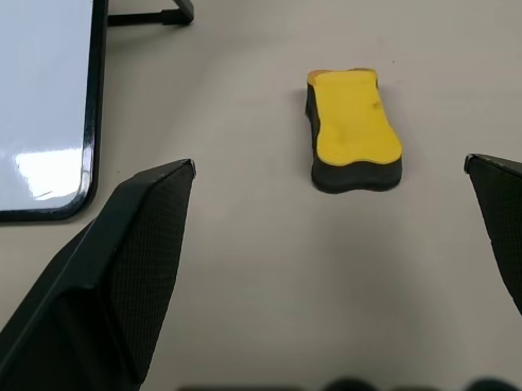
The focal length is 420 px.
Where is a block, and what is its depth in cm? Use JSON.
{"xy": [352, 130], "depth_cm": 18.1}
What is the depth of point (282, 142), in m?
0.205
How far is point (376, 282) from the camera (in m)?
0.147
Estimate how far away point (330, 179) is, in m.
0.173
